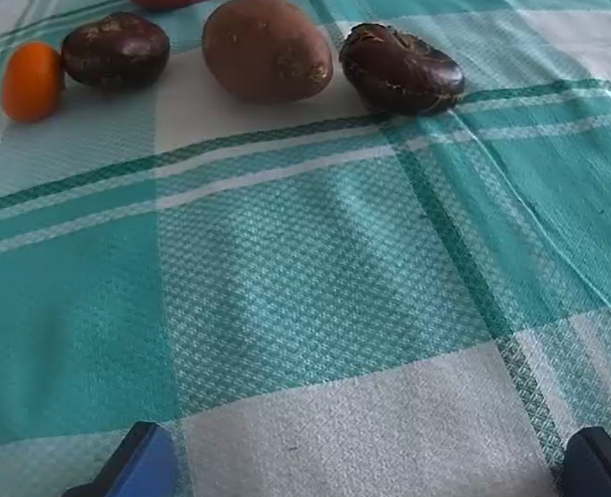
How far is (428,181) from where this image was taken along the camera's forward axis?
16.5cm

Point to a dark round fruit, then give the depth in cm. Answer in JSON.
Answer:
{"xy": [116, 50], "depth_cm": 20.1}

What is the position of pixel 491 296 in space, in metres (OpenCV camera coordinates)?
(0.047, 0.012, 0.135)

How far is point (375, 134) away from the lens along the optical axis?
7.14 inches

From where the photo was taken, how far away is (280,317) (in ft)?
0.450

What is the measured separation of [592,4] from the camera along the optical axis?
0.260 meters

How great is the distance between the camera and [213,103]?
8.06 inches

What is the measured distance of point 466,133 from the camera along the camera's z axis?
0.179m

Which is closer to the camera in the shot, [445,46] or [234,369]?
[234,369]

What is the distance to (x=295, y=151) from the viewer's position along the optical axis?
0.590ft

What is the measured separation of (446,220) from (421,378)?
2.02 inches

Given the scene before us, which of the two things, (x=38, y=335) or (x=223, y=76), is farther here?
(x=223, y=76)

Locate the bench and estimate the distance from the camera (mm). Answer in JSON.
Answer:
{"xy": [372, 318], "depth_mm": 135}

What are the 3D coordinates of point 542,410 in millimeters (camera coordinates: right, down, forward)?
(53, 36, 113)

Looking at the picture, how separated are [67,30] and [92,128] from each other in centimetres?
12.0

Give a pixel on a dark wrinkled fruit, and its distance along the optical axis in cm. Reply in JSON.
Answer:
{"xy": [400, 67], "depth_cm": 17.4}

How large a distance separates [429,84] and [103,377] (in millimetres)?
133

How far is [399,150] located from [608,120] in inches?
3.40

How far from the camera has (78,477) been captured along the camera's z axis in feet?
0.370

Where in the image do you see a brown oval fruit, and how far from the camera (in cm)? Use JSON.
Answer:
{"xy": [268, 47], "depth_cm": 17.6}

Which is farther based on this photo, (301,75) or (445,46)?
(445,46)
